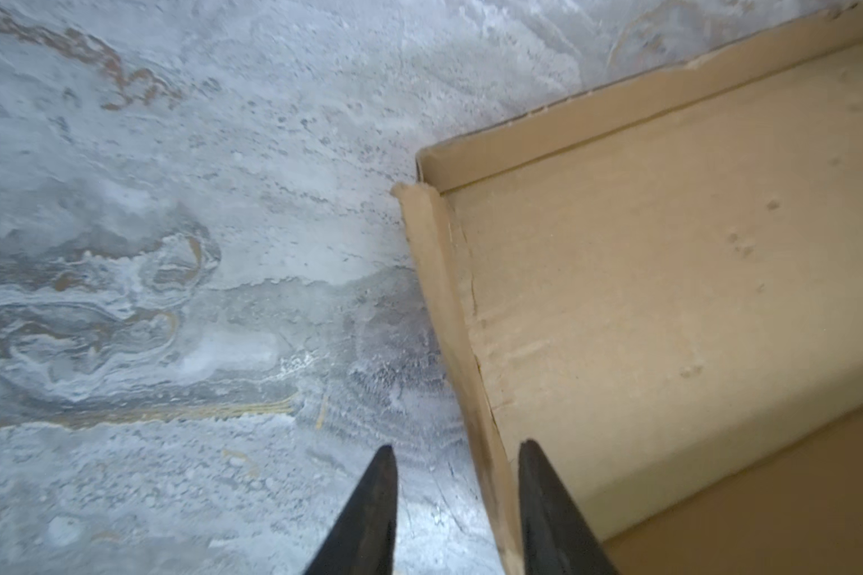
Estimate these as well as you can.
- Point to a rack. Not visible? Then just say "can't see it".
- can't see it
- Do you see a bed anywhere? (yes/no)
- no
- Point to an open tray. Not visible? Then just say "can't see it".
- 716,251
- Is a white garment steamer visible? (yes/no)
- no
